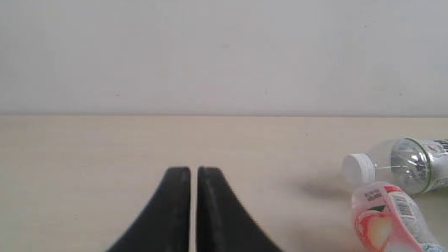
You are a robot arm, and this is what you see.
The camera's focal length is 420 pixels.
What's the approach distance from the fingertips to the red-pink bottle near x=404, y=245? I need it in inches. 6.0 inches ahead.
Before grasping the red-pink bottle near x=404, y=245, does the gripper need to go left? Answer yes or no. no
